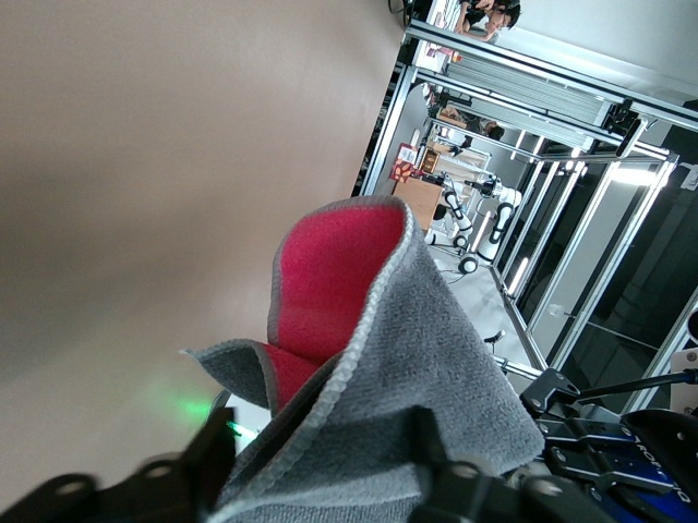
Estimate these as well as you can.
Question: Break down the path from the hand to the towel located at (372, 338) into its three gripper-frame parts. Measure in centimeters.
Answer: 1.7 right, 3.9 up, 1.5 back

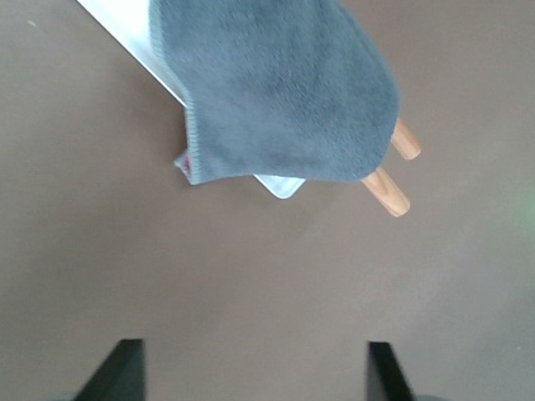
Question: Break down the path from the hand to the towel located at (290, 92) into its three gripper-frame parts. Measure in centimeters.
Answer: 1.2 right, 9.5 up, 8.5 forward

